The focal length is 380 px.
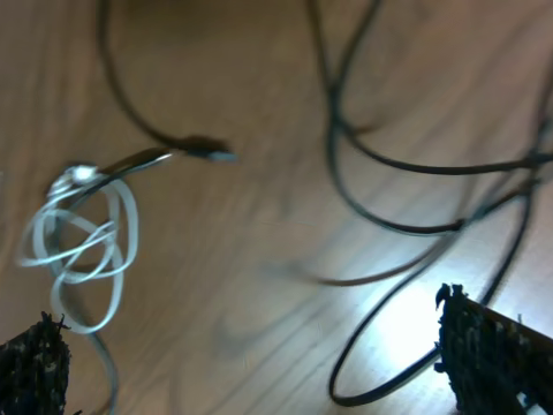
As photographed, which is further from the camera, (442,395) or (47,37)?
(47,37)

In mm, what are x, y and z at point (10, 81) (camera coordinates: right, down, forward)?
(-218, -104, 285)

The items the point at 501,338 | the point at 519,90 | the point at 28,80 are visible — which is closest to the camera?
the point at 501,338

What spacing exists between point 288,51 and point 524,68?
0.154 meters

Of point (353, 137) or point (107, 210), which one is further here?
point (107, 210)

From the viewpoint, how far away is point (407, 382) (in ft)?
1.025

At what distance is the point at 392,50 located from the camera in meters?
0.261

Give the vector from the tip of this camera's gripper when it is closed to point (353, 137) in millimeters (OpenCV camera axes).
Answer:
(64, -85, 181)

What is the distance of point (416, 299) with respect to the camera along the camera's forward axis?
297 mm

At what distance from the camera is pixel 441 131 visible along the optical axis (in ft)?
0.887

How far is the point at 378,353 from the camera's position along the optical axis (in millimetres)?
309

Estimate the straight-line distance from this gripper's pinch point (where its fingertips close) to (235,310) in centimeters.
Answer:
22.4

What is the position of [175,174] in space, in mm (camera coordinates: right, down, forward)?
(-80, -26, 291)

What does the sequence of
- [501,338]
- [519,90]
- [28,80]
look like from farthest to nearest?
[28,80] > [519,90] > [501,338]

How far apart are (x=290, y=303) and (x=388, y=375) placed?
0.323ft

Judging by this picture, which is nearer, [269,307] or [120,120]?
[120,120]

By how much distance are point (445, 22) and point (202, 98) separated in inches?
6.79

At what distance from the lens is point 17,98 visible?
28.7 cm

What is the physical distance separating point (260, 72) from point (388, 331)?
0.729 ft

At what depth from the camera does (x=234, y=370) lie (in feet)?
1.060

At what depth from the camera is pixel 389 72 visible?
0.867 ft

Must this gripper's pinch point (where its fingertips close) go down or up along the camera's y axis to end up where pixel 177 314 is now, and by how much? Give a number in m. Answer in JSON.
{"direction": "down", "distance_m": 0.058}

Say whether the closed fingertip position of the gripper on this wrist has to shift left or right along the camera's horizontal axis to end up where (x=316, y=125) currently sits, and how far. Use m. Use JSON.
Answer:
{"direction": "right", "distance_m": 0.038}

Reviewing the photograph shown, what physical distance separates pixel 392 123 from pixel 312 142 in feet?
0.184

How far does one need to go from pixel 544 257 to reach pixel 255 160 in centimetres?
21.8

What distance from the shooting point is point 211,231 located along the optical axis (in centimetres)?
29.8

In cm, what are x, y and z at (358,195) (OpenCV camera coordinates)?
(6.0, -0.9, 28.4)
